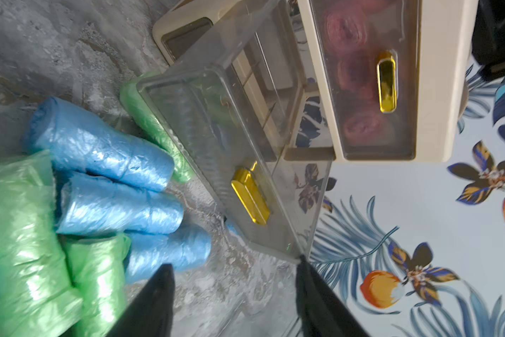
Is the separation between the green roll at (5, 190) and the tool tip below 70 mm? (yes/no)
Answer: No.
In the gripper's own frame, what is the left/right and up/down move toward the blue roll at (88, 147) (mm)? Tell me briefly.
Answer: Move 100 mm to the left and 13 mm up.
What is the projected distance from the fingertips to the blue roll at (88, 147) along the approach direction (mm)? Tell me briefly.
Answer: Around 79 mm to go.
